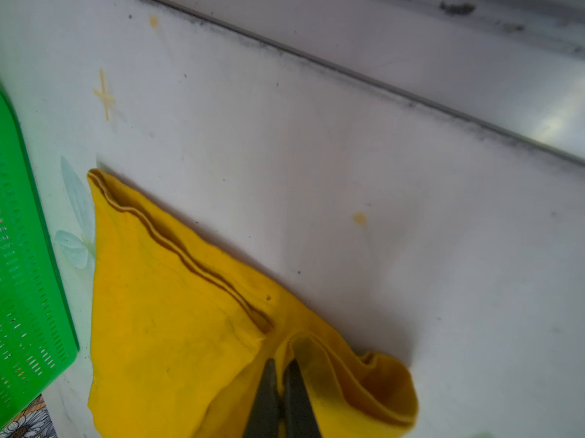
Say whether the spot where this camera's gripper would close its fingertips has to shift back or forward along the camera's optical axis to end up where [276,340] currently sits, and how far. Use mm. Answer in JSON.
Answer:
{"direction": "forward", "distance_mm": 29}

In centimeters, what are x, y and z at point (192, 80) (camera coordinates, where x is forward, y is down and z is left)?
(10.6, -5.5, 4.3)

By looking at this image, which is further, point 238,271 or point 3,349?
point 3,349

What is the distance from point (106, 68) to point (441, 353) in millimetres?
195

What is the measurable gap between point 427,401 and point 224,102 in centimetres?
14.2

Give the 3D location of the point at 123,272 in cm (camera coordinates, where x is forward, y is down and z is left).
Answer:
(17.1, 3.6, 12.3)

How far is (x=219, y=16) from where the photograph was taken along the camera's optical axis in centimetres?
9.6

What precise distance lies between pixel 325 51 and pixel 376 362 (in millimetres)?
111

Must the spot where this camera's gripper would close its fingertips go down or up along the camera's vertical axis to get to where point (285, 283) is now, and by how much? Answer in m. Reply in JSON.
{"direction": "up", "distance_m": 0.026}

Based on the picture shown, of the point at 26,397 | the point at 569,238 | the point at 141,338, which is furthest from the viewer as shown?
the point at 26,397

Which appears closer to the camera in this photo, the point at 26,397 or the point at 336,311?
the point at 336,311

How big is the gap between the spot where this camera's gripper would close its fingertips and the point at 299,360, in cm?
0.9

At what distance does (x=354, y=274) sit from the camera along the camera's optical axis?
0.321ft

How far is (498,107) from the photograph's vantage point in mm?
71

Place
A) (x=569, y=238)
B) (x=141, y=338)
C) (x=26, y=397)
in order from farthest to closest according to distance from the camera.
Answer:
(x=26, y=397) > (x=141, y=338) > (x=569, y=238)

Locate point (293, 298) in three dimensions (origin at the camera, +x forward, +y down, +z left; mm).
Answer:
(113, 35, 0)

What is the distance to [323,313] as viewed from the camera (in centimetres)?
11.0

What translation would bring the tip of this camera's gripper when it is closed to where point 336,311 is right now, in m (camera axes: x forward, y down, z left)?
(0.015, -0.017, -0.024)

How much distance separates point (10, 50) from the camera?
0.525 ft

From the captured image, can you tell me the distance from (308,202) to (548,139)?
6.8cm

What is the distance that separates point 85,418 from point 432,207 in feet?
2.055

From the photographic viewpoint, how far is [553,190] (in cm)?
6.7

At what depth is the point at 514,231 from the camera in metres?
0.073

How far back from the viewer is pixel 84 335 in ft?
0.887

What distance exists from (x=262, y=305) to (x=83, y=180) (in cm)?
15.7

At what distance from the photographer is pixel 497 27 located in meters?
0.069
